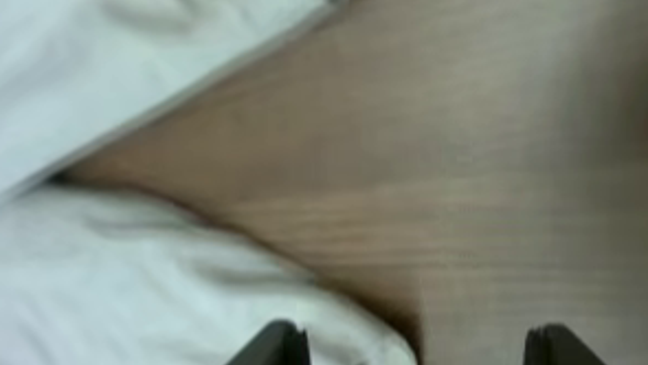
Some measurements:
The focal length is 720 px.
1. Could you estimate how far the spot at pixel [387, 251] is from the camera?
~30.0 cm.
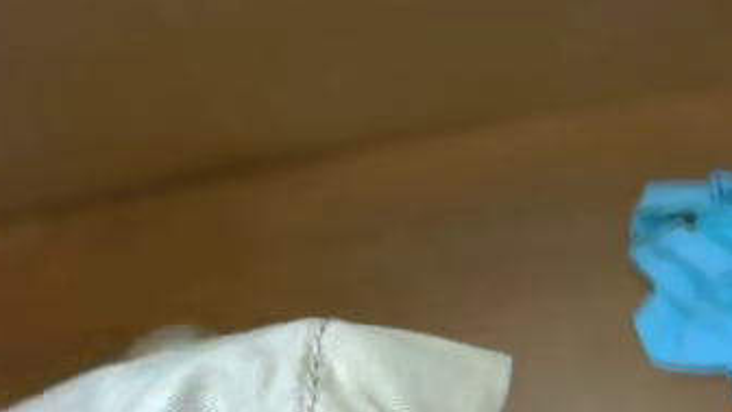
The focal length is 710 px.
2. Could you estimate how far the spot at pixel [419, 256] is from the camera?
~67.7 cm.
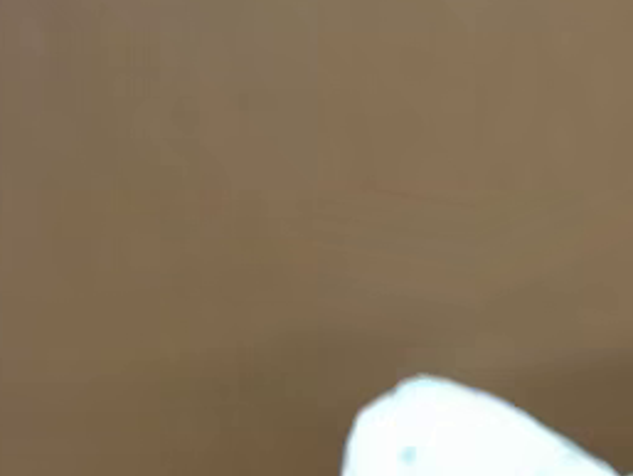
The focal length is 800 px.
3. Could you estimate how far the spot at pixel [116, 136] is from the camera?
~35.0 cm.
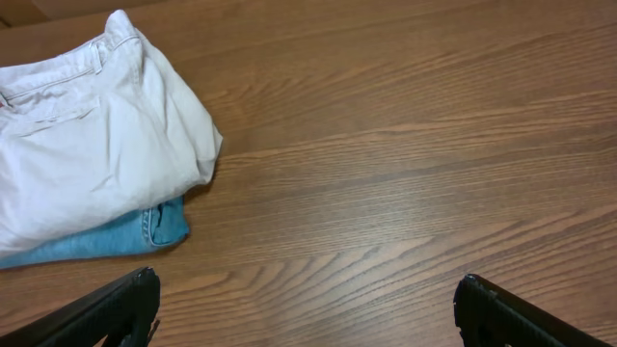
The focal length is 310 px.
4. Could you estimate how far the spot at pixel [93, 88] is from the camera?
~40.7 cm.
